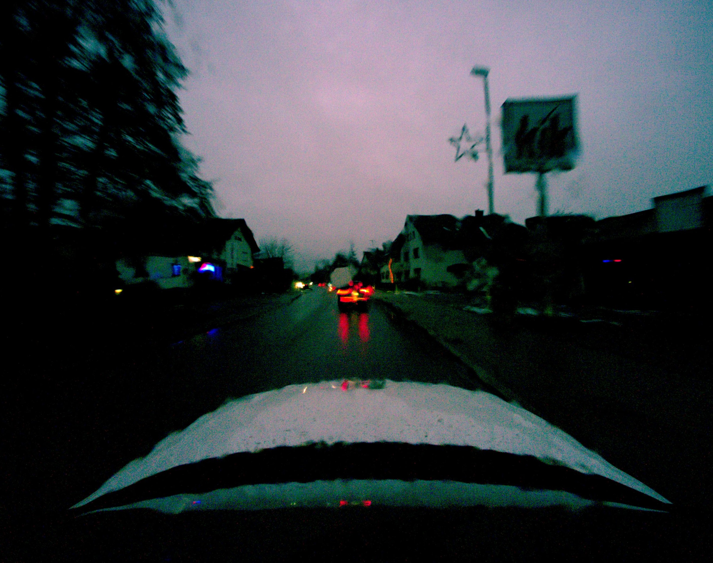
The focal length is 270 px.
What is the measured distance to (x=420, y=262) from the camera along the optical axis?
121ft

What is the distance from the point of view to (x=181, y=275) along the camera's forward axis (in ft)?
70.5

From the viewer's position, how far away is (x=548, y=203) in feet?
25.5

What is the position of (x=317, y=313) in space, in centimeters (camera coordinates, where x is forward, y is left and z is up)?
(1340, 222, -167)

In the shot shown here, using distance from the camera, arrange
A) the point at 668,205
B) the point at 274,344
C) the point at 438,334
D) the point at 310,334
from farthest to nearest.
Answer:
1. the point at 668,205
2. the point at 310,334
3. the point at 438,334
4. the point at 274,344

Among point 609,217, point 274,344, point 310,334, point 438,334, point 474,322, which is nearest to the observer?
point 274,344

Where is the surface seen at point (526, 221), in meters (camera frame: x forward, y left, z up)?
(26.78, -16.54, 5.81)

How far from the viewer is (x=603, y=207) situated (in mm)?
13347

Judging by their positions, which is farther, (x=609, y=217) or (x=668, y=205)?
(x=609, y=217)

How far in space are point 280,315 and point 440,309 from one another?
7743 millimetres

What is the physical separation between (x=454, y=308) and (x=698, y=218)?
9606 mm

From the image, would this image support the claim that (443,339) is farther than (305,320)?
No

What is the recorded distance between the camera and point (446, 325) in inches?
319

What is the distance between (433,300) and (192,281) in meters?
23.6

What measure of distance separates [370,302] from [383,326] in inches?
258

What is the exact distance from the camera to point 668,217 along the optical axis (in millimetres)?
11112

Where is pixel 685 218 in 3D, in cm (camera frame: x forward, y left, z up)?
(1061, -1288, 240)

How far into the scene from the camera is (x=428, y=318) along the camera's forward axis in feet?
32.1

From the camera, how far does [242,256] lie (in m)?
41.1

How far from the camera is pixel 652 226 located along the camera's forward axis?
38.2ft

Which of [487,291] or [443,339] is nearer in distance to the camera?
[443,339]

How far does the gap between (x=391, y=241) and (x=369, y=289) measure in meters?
40.2

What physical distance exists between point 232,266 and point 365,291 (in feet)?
61.5
